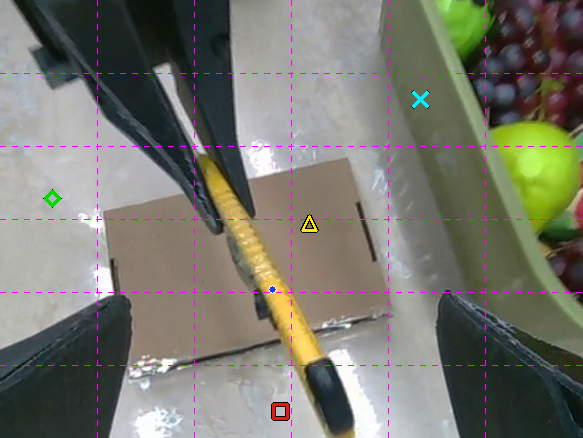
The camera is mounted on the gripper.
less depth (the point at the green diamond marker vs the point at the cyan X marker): The point at the cyan X marker
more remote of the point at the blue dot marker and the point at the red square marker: The point at the red square marker
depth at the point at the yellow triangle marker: 421 millimetres
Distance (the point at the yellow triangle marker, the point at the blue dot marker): 240 millimetres
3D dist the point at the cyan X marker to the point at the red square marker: 254 millimetres
